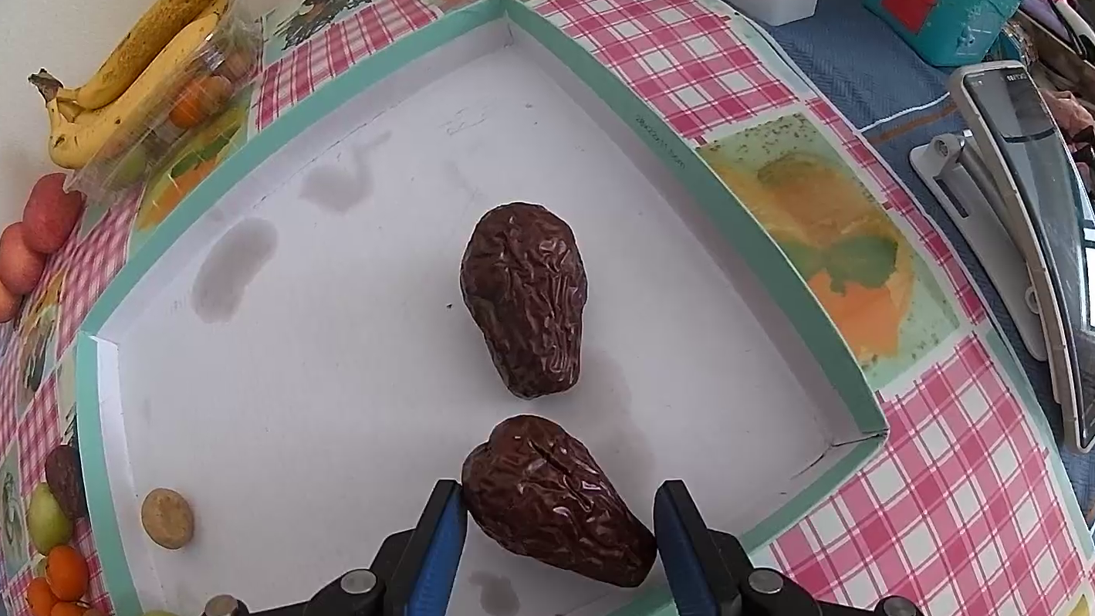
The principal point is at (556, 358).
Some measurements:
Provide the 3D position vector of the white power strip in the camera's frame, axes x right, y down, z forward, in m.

[0.126, -0.198, 0.172]

